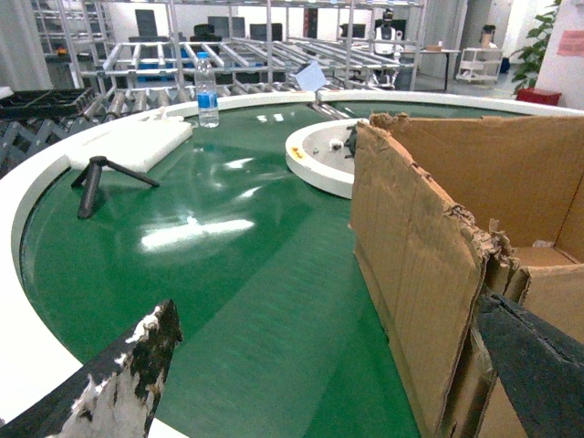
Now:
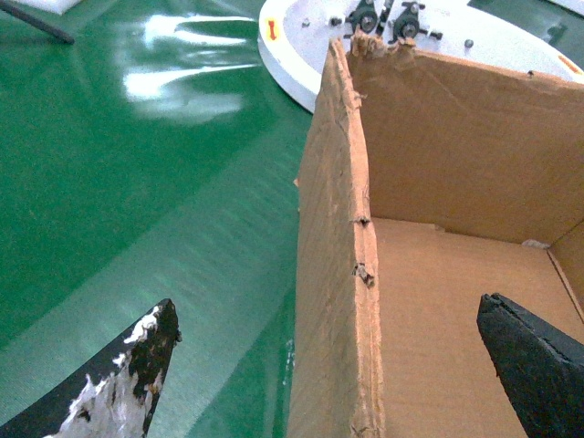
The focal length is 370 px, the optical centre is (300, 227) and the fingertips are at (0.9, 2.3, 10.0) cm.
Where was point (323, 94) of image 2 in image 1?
[361, 149]
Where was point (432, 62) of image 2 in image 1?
[420, 123]
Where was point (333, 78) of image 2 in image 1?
[367, 135]
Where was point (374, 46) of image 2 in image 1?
[385, 117]
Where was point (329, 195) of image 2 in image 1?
[386, 187]
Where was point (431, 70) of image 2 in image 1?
[421, 128]
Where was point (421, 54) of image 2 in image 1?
[412, 119]
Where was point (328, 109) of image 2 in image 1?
[368, 152]
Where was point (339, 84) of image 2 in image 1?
[373, 133]
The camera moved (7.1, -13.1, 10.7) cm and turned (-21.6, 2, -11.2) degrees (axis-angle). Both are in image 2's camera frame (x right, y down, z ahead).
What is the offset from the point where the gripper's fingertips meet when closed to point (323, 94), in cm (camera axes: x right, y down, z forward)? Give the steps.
Same point in image 1: (361, 149)
Lens distortion: small
With the camera's turn undone = (361, 149) rotated by (21.6, -2, 11.2) degrees = (388, 0)
Shift in y = 0 - 94 = -94 px
Pixels from centre = 0 - 227 = -227 px
Depth = (focal length * move down - pixels from centre * move ahead) / shift = (370 * (-13.1) - (-227) * 10.7) / (-94) = (-4847 - (-2428.9)) / (-94) = -2418.1 / (-94) = 25.7 cm
Right of the camera = (x - centre x) * depth / focal length = (323 - 300) * 25.7 / 370 = 1.6 cm
Down from the camera = (y - centre y) * depth / focal length = (94 - 227) * 25.7 / 370 = -9.2 cm
From the fingertips = (right, down, depth) - fingertips = (1.6, -9.2, 25.7) - (0.9, 2.3, 10.0) = (0.7, -11.5, 15.7) cm
Between the fingers? no
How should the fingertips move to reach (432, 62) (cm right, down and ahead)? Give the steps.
Same point in image 1: (420, 123)
Lens distortion: small
With the camera's turn undone = (420, 123) rotated by (21.6, -2, 11.2) degrees = (463, -19)
Shift in y = -19 - 62 = -81 px
Pixels from centre = -19 - 227 = -246 px
Depth = (focal length * move down - pixels from centre * move ahead) / shift = (370 * (-13.1) - (-246) * 10.7) / (-81) = (-4847 - (-2632.2)) / (-81) = -2214.8 / (-81) = 27.3 cm
Right of the camera = (x - centre x) * depth / focal length = (432 - 300) * 27.3 / 370 = 9.7 cm
Down from the camera = (y - centre y) * depth / focal length = (62 - 227) * 27.3 / 370 = -12.2 cm
From the fingertips = (right, down, depth) - fingertips = (9.7, -12.2, 27.3) - (0.9, 2.3, 10.0) = (8.8, -14.5, 17.3) cm
Between the fingers? no
